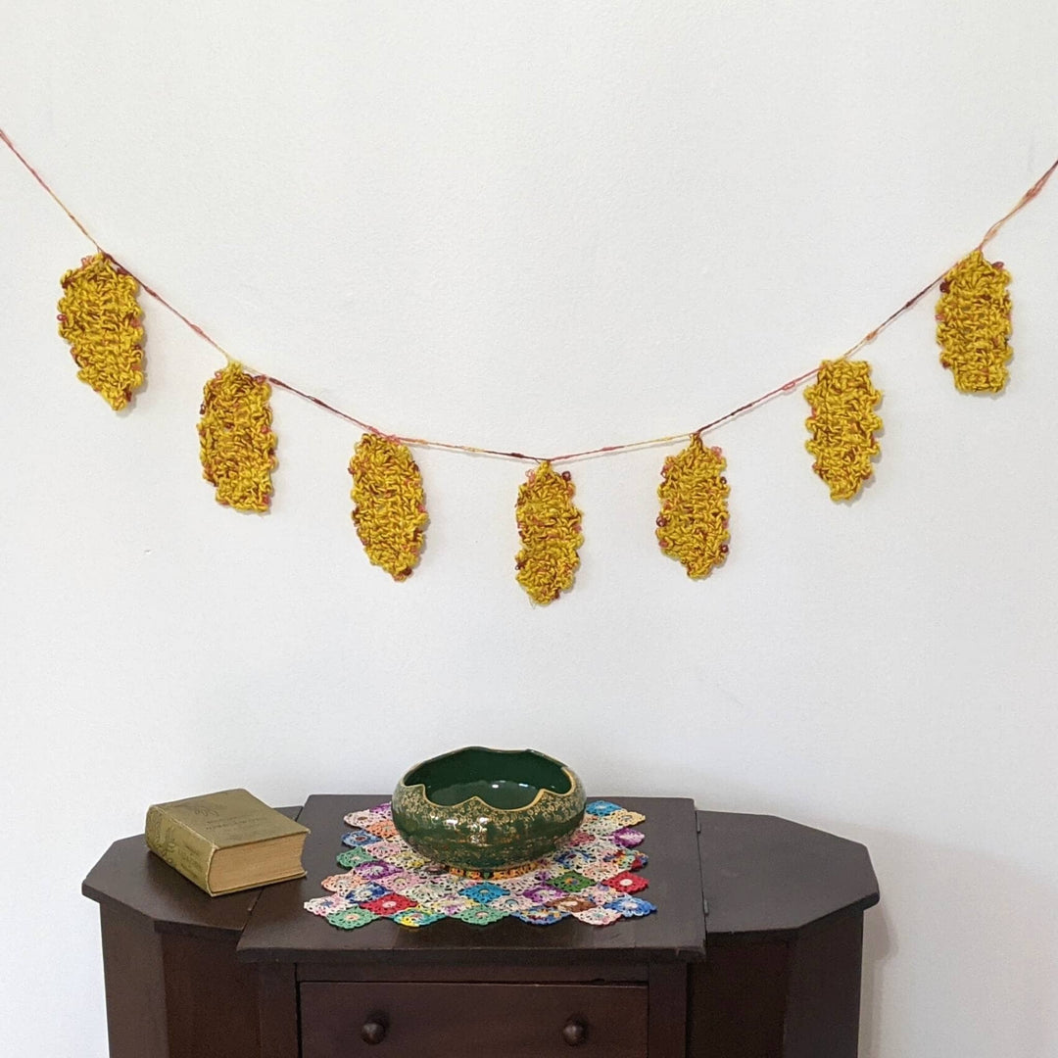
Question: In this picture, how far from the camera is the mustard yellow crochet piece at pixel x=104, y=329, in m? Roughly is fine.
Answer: 1.9 metres

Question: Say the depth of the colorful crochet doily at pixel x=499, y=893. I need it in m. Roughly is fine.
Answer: 1.6 metres

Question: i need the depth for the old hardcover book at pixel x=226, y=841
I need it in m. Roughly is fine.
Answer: 1.7 metres

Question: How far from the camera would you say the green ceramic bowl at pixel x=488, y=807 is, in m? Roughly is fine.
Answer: 1.6 metres

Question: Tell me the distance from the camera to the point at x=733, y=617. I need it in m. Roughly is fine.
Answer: 1.9 metres

